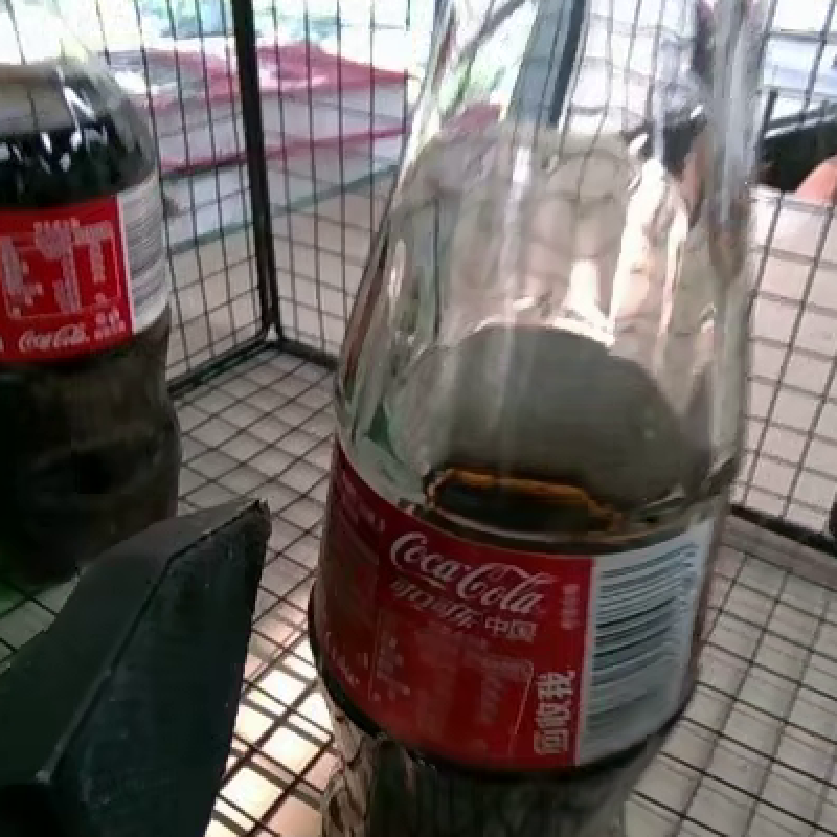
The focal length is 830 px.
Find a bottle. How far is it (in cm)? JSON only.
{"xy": [528, 582], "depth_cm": 8.7}
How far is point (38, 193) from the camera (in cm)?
15.6
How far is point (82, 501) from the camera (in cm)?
19.8
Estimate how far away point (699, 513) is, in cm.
8.7
